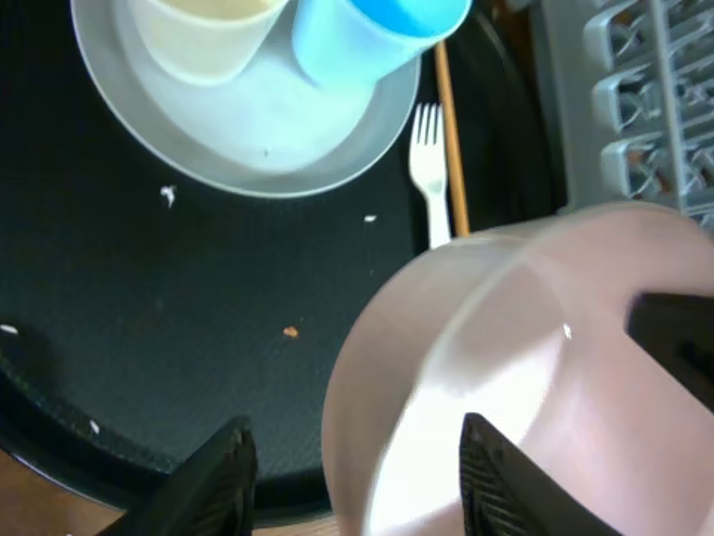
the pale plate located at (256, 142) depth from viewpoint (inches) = 10.7
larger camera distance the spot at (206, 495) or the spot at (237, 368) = spot at (237, 368)
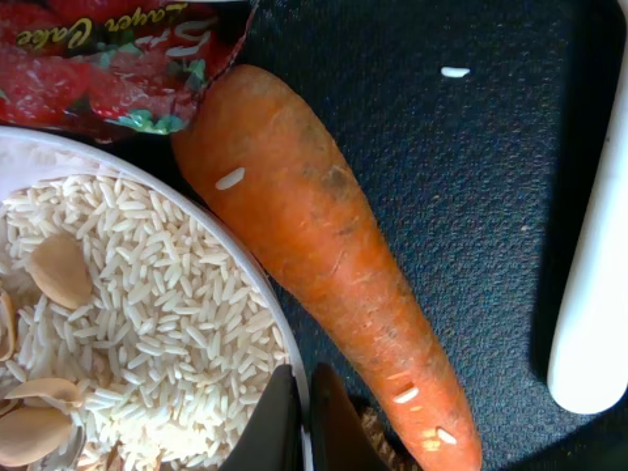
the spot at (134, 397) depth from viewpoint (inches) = 4.3
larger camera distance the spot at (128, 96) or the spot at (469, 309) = spot at (469, 309)
